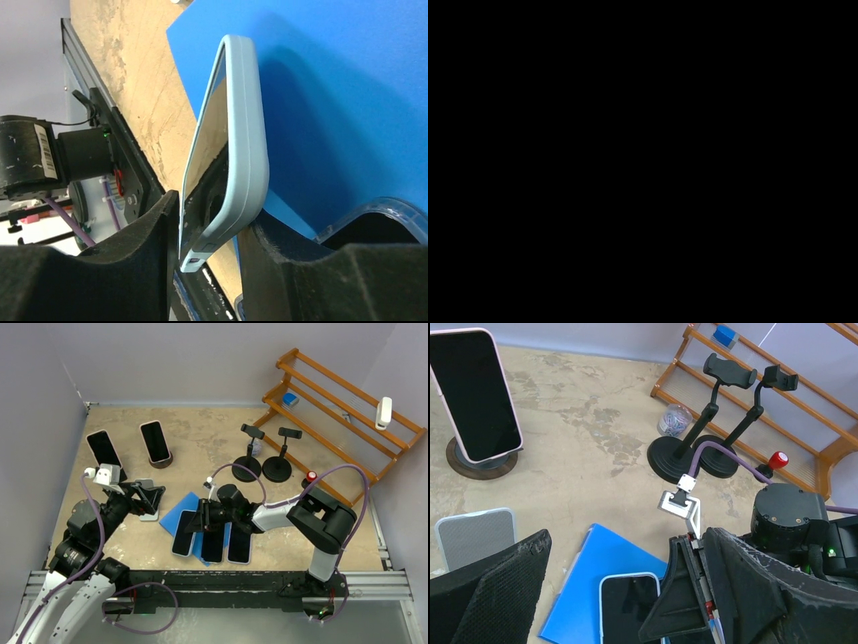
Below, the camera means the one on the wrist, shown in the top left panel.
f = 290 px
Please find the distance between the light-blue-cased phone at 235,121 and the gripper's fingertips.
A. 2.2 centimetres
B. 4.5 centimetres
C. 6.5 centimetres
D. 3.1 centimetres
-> C
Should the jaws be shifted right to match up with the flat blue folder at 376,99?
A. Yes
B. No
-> A
